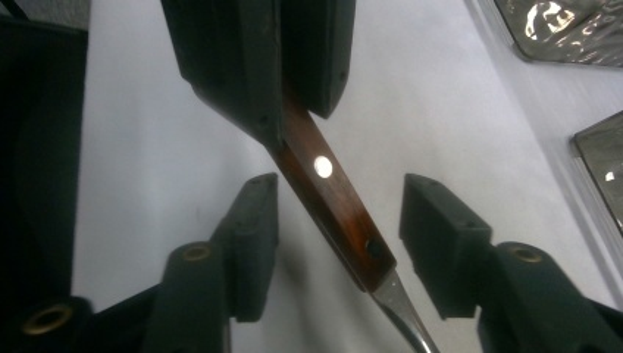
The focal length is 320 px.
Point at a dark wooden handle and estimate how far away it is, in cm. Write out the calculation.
Location: (315, 174)
Endpoints: (306, 206), (347, 181)
Size in pixels = sqrt((347 - 306)^2 + (206 - 181)^2) = 48 px
Actual size: about 1.3 cm
Depth = focal length * actual size / size in pixels = 320 * 1.3 / 48 = 8.7 cm
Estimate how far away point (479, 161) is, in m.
0.160
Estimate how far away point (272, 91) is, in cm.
6.4
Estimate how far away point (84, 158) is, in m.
0.103
